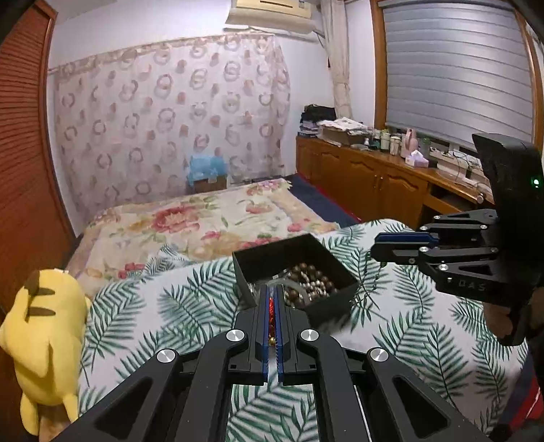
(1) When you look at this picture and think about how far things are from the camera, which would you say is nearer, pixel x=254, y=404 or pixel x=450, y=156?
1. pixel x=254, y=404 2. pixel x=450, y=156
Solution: 1. pixel x=254, y=404
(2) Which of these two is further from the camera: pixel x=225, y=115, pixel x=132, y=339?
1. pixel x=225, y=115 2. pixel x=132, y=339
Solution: 1. pixel x=225, y=115
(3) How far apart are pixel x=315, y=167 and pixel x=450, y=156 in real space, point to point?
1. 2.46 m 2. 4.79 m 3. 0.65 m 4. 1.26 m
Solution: 4. 1.26 m
